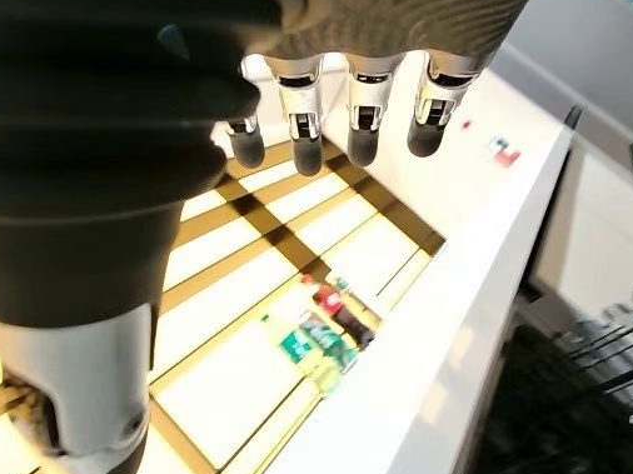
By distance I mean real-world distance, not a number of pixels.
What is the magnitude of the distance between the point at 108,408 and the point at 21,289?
0.098ft

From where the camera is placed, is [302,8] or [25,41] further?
[302,8]

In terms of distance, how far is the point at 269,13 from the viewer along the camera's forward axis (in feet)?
0.215

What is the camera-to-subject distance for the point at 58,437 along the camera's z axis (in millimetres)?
73

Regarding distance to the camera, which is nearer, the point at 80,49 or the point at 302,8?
the point at 80,49

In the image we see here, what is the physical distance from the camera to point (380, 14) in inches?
3.28

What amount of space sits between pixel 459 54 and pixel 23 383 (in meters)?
0.116

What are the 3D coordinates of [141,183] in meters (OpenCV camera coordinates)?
(-0.026, -0.008, 0.059)

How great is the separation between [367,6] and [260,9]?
0.028 meters

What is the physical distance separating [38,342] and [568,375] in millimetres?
599

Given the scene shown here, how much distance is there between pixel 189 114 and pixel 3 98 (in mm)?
23

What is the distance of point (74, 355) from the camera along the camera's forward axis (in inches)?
2.65

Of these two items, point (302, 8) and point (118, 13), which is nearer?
point (118, 13)

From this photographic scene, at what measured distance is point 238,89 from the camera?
0.229ft

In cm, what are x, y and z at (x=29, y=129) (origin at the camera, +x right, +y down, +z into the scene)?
(-3.7, -1.4, 5.1)

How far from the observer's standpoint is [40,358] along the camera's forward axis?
66 millimetres

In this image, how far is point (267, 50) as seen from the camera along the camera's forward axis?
87mm

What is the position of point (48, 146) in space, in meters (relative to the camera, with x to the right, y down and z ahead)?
(-0.036, -0.012, 0.053)

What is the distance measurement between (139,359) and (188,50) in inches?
2.24

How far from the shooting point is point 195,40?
0.060 m

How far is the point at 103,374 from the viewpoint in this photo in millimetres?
71
